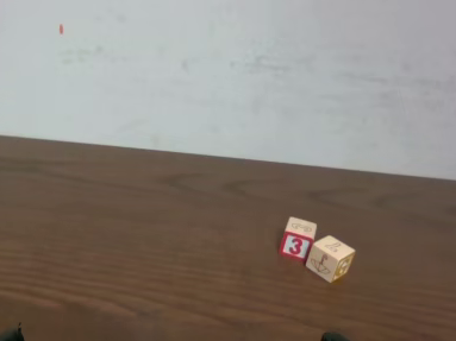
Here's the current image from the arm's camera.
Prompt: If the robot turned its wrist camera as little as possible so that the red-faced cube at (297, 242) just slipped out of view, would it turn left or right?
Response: left

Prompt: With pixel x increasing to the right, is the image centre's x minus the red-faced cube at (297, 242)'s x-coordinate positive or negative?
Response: negative

